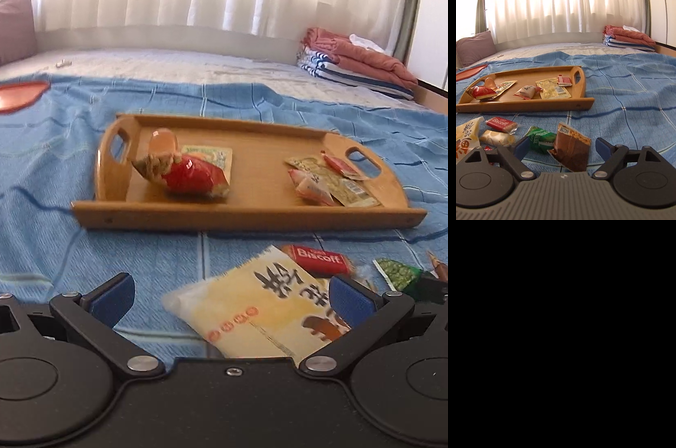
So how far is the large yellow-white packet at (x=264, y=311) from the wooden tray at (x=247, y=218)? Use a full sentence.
The large yellow-white packet at (x=264, y=311) and the wooden tray at (x=247, y=218) sit about 10.8 centimetres from each other.
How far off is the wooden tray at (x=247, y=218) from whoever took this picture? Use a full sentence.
The estimated depth of the wooden tray at (x=247, y=218) from the camera is 26.1 centimetres.
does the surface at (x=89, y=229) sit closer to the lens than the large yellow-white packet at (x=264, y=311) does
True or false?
false
